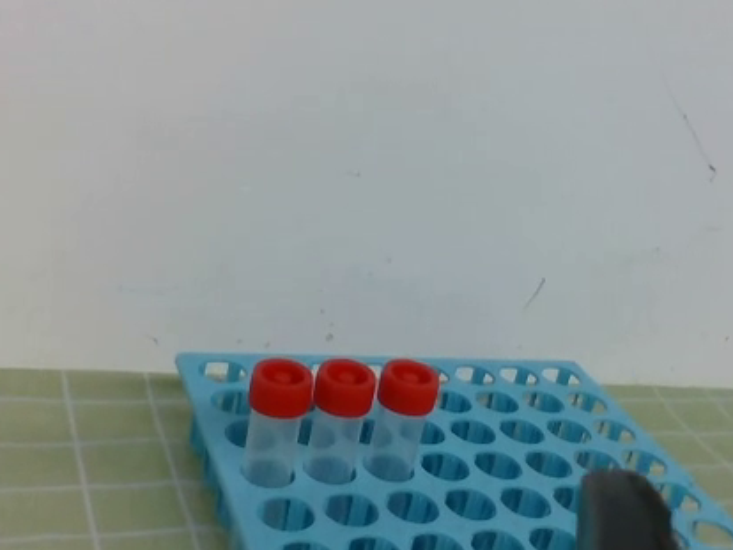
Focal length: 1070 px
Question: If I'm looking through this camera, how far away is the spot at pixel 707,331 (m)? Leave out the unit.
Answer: 0.878

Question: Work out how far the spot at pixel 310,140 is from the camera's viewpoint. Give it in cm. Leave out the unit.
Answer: 69.4

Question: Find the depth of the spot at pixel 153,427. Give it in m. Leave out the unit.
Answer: 0.678

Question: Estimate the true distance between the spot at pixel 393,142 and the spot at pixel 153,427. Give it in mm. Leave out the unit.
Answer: 240

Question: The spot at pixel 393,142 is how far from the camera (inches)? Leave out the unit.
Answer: 28.1

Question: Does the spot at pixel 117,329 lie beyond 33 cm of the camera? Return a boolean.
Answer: True

